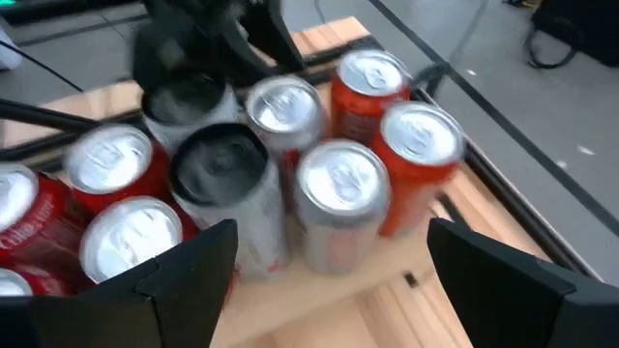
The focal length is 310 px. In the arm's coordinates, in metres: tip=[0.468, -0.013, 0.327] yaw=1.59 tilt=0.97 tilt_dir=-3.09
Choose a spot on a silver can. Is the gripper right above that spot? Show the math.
Silver can: at (342, 189)
Where the gripper would land: (331, 288)
Offset right in the image ≈ 0.009 m
Offset up in the image ≈ 0.060 m
Image right, in the arm's axes = (cos(yaw), sin(yaw)) = (cos(1.59), sin(1.59)) = (-0.019, 1.000)
Image up, in the arm's axes = (-sin(yaw), cos(yaw)) = (-1.000, -0.019)
Move = offset right * image right + offset up * image up = 0.009 * (-0.019, 1.000) + 0.060 * (-1.000, -0.019) = (-0.060, 0.008) m
New position = tip + move = (0.468, -0.013) + (-0.060, 0.008) = (0.408, -0.005) m
Length of the move = sqrt((-0.060)^2 + 0.008^2) = 0.061 m
Lined up (within 0.02 m)? 0.061 >= 0.02, so no
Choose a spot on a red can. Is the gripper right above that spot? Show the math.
Red can: at (117, 163)
Where the gripper would land: (331, 288)
Offset right in the image ≈ -0.144 m
Offset up in the image ≈ 0.081 m
Image right, in the arm's axes = (cos(yaw), sin(yaw)) = (cos(1.59), sin(1.59)) = (-0.019, 1.000)
Image up, in the arm's axes = (-sin(yaw), cos(yaw)) = (-1.000, -0.019)
Move = offset right * image right + offset up * image up = -0.144 * (-0.019, 1.000) + 0.081 * (-1.000, -0.019) = (-0.078, -0.146) m
New position = tip + move = (0.468, -0.013) + (-0.078, -0.146) = (0.390, -0.159) m
Length of the move = sqrt((-0.078)^2 + (-0.146)^2) = 0.166 m
Lined up (within 0.02 m)? 0.166 >= 0.02, so no
